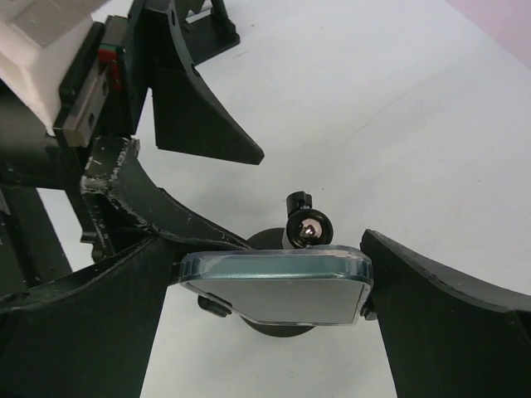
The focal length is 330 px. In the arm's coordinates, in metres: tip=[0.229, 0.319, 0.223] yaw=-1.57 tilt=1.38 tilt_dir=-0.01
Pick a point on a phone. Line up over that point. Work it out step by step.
Phone: at (274, 286)
Going straight down, the gripper lands at: (256, 312)
Gap right in the picture ≈ 0.002 m
Gap up in the picture ≈ -0.026 m (measured in the arm's xy plane; from this camera angle, the point appears above the landing spot)
Picture right, in the arm's axes = (cos(yaw), sin(yaw)) = (cos(-1.57), sin(-1.57)) = (0.001, -1.000)
Picture up, in the arm's axes = (-sin(yaw), cos(yaw)) = (1.000, 0.001)
Move = gap right · picture right + gap up · picture up = 0.002 · (0.001, -1.000) + (-0.026) · (1.000, 0.001) = (-0.026, -0.002) m
Target = tip + move = (0.229, 0.319) + (-0.026, -0.002) = (0.203, 0.317) m
Length of the move = √((-0.026)² + (-0.002)²) = 0.026 m
Lined up before moving (within 0.02 m)? 0.026 ≥ 0.02, so no
